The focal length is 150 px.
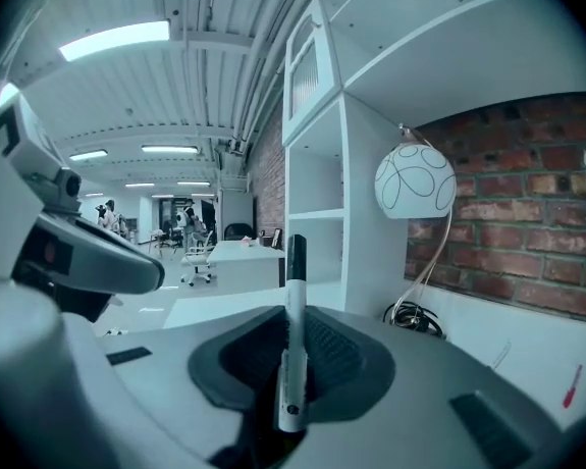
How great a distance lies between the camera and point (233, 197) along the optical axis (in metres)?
2.34

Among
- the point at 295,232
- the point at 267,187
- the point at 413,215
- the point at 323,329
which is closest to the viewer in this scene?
the point at 323,329

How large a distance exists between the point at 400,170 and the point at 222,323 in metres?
0.25

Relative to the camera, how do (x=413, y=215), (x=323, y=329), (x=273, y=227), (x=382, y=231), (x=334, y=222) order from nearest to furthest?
1. (x=323, y=329)
2. (x=413, y=215)
3. (x=382, y=231)
4. (x=334, y=222)
5. (x=273, y=227)

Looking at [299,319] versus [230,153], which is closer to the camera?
[299,319]

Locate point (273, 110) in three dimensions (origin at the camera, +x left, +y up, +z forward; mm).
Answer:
(262, 1603, 1669)

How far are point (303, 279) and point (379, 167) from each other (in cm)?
22.0

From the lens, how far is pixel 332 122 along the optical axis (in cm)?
32.4

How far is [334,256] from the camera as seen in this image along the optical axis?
578mm

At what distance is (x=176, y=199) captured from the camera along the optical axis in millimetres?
3568

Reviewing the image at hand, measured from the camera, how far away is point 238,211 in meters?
2.38

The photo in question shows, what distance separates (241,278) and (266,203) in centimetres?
111.8

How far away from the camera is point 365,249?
0.27 m

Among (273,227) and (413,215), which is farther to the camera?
(273,227)

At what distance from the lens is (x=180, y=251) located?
377.4 cm

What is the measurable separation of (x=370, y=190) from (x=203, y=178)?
15.283ft

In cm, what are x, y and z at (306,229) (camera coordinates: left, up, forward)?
(-4.5, 1.6, 51.7)

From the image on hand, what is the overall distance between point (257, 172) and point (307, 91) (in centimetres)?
231.7

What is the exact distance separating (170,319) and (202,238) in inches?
128.21

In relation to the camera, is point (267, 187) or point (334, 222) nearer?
point (334, 222)

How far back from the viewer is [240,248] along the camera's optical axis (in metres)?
1.48

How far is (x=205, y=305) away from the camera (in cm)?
38.6

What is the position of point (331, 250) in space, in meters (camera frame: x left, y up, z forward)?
(-0.146, -0.060, 0.570)
